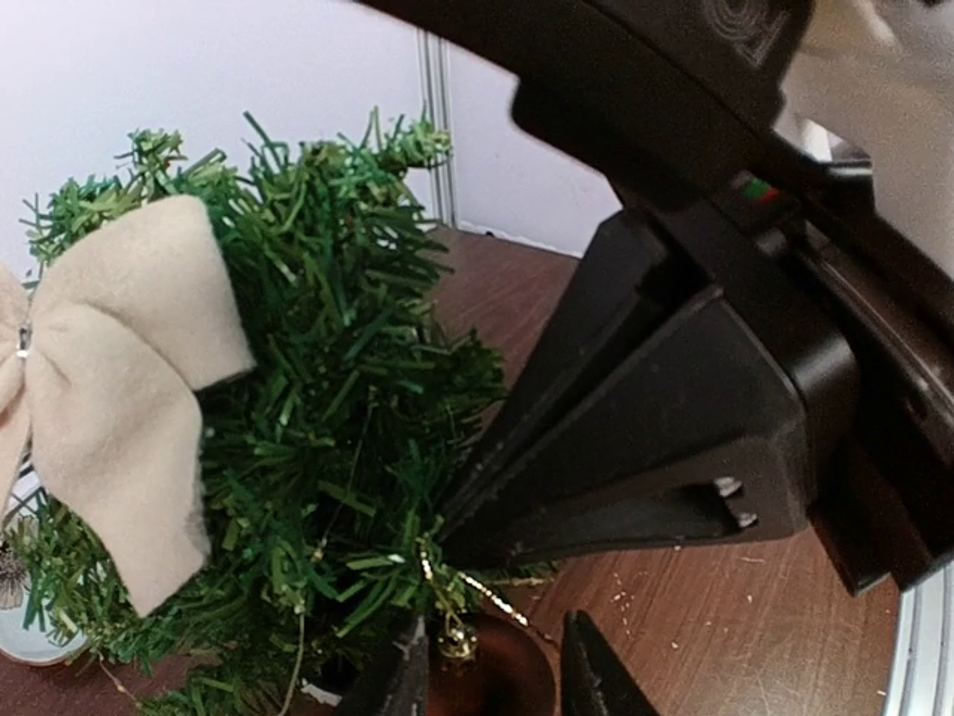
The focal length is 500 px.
**Distance, please: fingertips to the beige felt bow at x=130, y=327.**
The distance from the fingertips to the beige felt bow at x=130, y=327 is 3.9 in.

